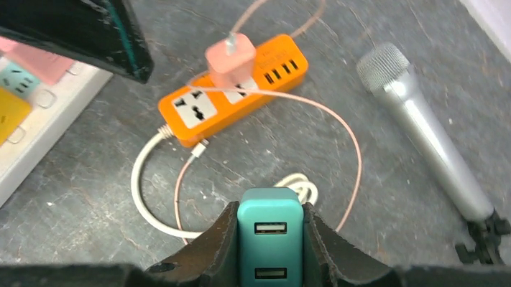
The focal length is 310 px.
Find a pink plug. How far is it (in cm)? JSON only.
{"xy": [231, 54], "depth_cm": 27.5}
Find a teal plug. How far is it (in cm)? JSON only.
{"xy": [269, 212], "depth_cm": 11.9}
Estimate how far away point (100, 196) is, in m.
0.315
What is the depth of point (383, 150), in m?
0.360
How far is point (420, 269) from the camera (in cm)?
3.4
